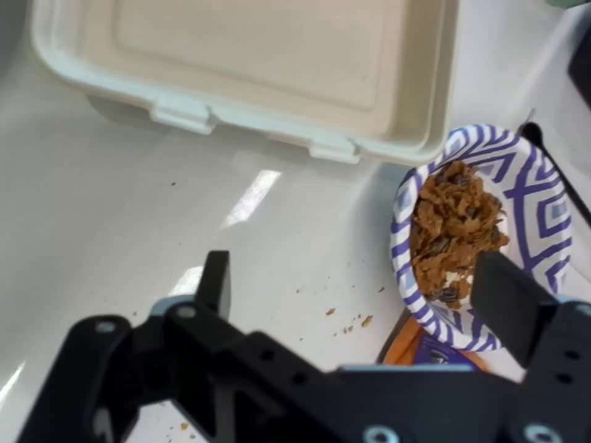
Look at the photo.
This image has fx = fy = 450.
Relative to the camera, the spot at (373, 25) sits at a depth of 307 millimetres.
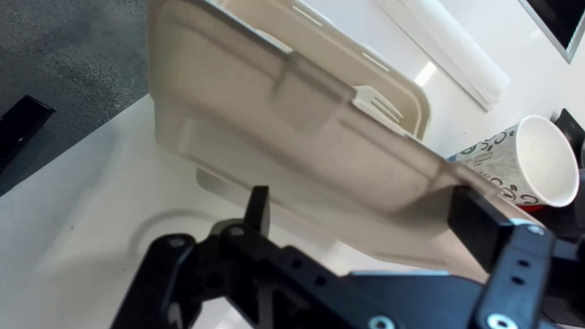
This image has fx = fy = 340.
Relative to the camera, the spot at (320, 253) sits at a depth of 317 millimetres.
